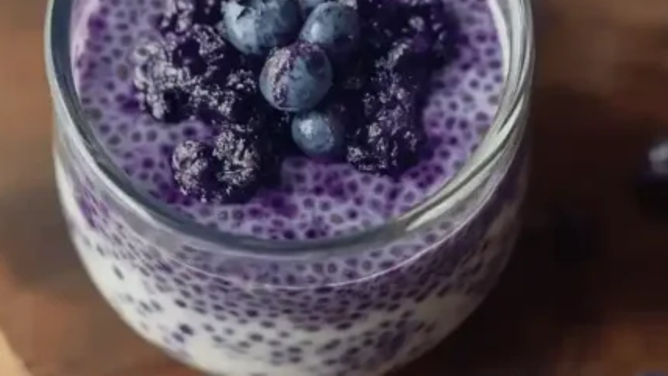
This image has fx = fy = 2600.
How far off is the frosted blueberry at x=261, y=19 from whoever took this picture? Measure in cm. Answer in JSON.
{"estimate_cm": 40.5}

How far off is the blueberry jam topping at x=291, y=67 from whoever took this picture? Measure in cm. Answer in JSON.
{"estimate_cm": 39.6}

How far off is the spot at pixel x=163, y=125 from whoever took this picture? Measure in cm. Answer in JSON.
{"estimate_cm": 41.3}

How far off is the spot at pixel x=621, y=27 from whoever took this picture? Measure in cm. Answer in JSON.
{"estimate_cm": 48.1}

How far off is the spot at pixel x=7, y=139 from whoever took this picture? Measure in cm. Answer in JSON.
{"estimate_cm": 46.5}

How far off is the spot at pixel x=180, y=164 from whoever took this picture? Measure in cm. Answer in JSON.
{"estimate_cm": 40.3}

